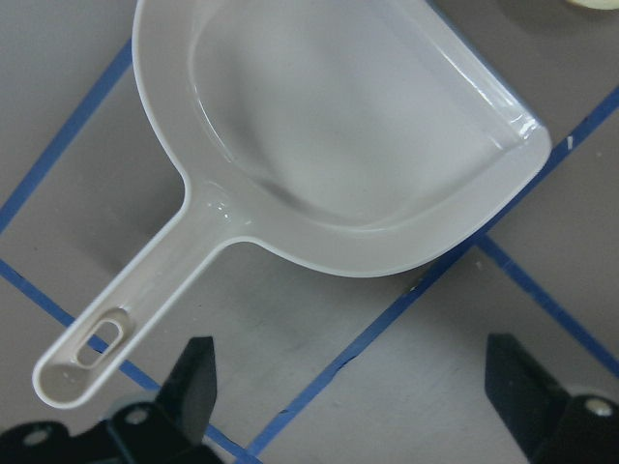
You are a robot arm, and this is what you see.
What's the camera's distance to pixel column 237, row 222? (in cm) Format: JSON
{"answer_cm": 25.8}

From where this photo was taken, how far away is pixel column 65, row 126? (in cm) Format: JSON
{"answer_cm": 28.8}

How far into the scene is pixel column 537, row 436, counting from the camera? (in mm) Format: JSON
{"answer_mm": 110}

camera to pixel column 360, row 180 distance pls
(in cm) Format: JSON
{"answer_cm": 29.1}

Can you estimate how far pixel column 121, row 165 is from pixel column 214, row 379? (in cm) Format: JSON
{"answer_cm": 19.9}

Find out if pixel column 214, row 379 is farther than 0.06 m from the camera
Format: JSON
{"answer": true}

